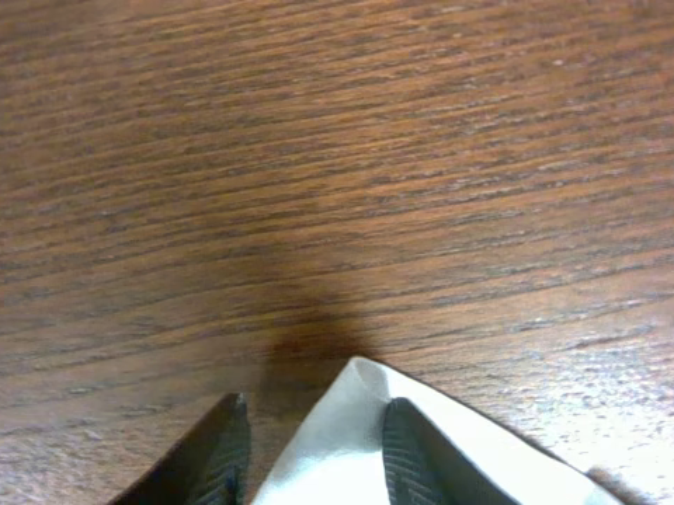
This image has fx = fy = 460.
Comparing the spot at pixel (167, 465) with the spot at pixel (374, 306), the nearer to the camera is the spot at pixel (167, 465).
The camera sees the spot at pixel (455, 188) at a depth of 9.9 cm.
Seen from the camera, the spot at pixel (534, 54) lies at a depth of 9.6 cm.
